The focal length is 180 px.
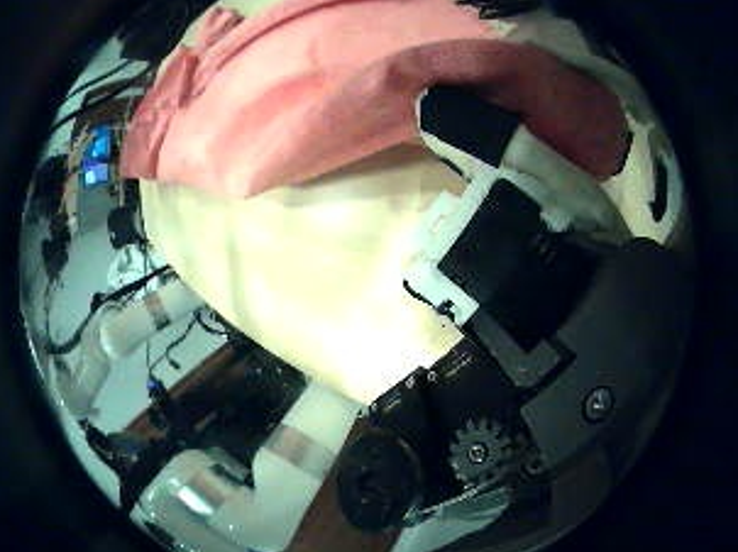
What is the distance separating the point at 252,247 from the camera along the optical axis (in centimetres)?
18.4

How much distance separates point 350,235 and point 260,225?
103 mm

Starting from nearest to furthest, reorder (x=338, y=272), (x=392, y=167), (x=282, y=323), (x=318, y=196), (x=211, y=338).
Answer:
(x=392, y=167) < (x=318, y=196) < (x=338, y=272) < (x=282, y=323) < (x=211, y=338)

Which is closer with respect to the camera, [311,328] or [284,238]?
[284,238]

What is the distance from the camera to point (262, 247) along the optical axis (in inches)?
7.01

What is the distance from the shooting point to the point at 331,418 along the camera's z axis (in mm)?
214

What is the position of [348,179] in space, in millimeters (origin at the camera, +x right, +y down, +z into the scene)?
(-14, -70, 123)

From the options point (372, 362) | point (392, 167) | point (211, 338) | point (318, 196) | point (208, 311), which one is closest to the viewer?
point (392, 167)

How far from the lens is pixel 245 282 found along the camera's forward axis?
214 mm

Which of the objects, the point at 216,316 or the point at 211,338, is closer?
the point at 216,316

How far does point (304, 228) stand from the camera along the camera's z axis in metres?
0.151

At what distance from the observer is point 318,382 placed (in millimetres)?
256

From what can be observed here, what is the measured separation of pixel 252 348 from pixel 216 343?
5.192ft

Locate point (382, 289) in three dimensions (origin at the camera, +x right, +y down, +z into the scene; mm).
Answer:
(11, 11, 152)

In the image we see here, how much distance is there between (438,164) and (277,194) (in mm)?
135

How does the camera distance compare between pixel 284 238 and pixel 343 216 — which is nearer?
pixel 343 216

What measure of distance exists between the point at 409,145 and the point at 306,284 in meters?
0.149

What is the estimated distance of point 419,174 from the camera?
10.8cm

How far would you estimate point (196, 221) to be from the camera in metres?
0.209

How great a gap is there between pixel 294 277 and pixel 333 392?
0.191m

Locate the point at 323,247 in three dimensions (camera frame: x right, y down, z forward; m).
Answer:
(-0.038, -0.024, 0.153)

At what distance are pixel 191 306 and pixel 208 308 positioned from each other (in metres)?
0.058

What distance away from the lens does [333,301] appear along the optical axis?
0.572ft
